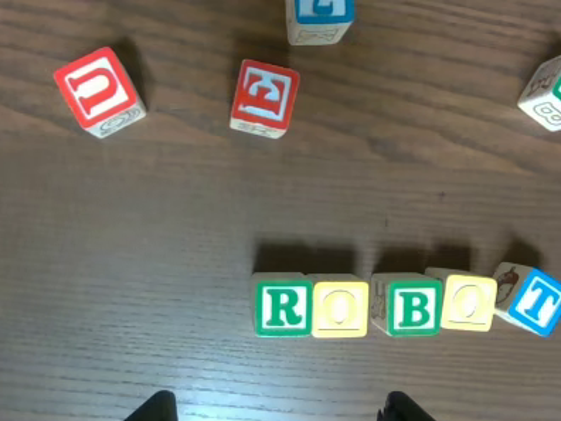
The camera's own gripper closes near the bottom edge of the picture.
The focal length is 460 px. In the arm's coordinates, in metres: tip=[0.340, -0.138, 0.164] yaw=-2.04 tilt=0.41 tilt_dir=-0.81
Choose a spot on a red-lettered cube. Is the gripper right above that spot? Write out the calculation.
Red-lettered cube: at (94, 80)
Spot straight below the gripper: (231, 291)
Offset right in the picture ~ -0.067 m
Offset up in the picture ~ 0.106 m
Picture right, in the arm's axes = (cos(yaw), sin(yaw)) = (cos(-2.04), sin(-2.04)) = (-0.452, -0.892)
Picture up, in the arm's axes = (-sin(yaw), cos(yaw)) = (0.892, -0.452)
Move = offset right * picture right + offset up * picture up = -0.067 * (-0.452, -0.892) + 0.106 * (0.892, -0.452) = (0.125, 0.012) m
Goal = tip + move = (0.340, -0.138) + (0.125, 0.012) = (0.465, -0.126) m
Length of the move = sqrt(0.125**2 + 0.012**2) = 0.126 m
Lined up (within 0.02 m)? 0.126 >= 0.02, so no
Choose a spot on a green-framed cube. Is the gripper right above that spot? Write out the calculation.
Green-framed cube: at (282, 289)
Spot straight below the gripper: (231, 291)
Offset right in the picture ~ 0.025 m
Offset up in the picture ~ 0.005 m
Picture right, in the arm's axes = (cos(yaw), sin(yaw)) = (cos(-2.04), sin(-2.04)) = (-0.452, -0.892)
Picture up, in the arm's axes = (-sin(yaw), cos(yaw)) = (0.892, -0.452)
Move = offset right * picture right + offset up * picture up = 0.025 * (-0.452, -0.892) + 0.005 * (0.892, -0.452) = (-0.007, -0.025) m
Goal = tip + move = (0.340, -0.138) + (-0.007, -0.025) = (0.333, -0.163) m
Length of the move = sqrt((-0.007)**2 + (-0.025)**2) = 0.026 m
Lined up (within 0.02 m)? 0.026 >= 0.02, so no
